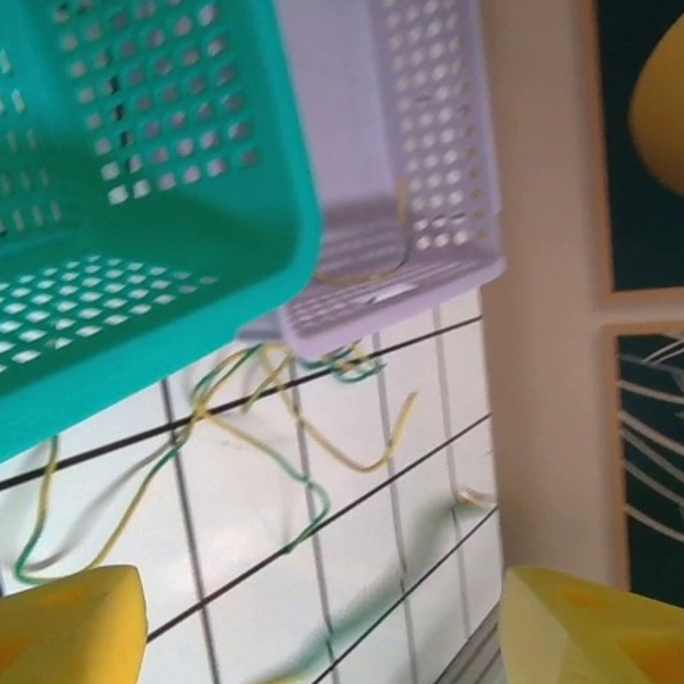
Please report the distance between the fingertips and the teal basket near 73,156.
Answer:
around 0.242 metres
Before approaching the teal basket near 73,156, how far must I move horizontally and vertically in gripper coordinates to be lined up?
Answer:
left 0.107 metres / up 0.034 metres
